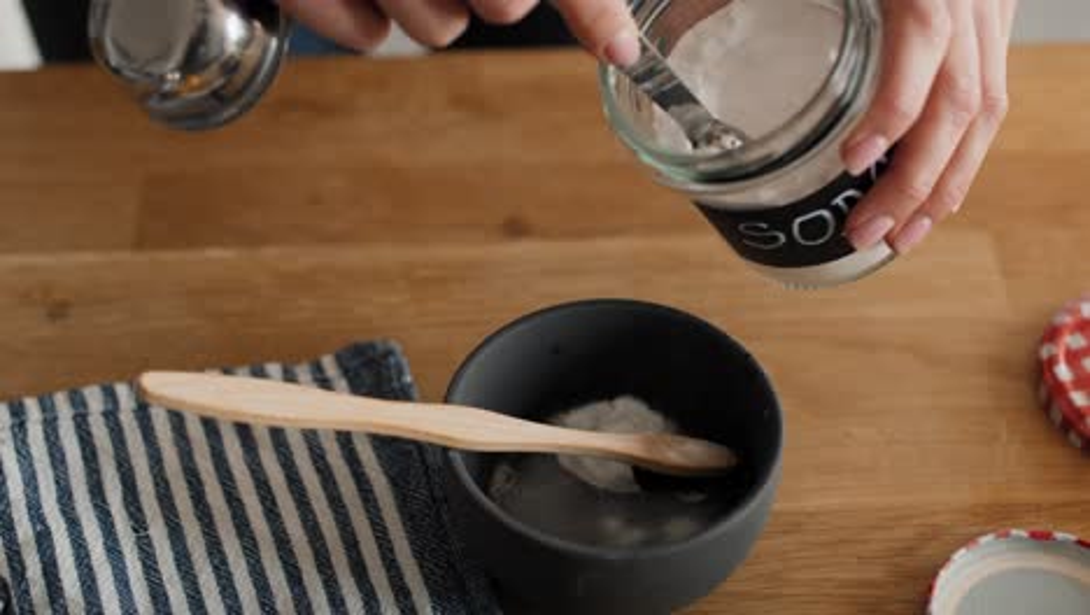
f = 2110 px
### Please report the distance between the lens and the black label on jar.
69cm

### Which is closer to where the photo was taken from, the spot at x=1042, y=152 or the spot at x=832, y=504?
the spot at x=832, y=504

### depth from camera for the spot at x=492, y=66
96cm

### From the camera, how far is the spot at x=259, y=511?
76cm

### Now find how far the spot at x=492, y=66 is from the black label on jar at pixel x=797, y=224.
30cm

